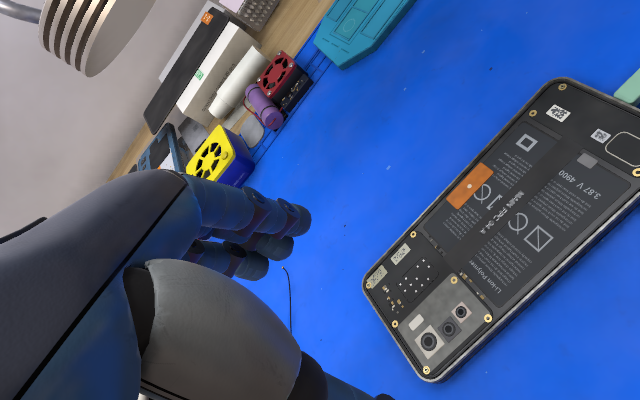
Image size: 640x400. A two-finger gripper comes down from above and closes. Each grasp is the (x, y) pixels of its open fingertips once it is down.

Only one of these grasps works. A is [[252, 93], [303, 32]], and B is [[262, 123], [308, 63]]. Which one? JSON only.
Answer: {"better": "B", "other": "slips"}

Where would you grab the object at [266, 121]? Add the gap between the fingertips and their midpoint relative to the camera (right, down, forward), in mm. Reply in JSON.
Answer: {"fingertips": [[256, 122], [309, 57]], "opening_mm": 80, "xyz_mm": [-36, -104, 412]}

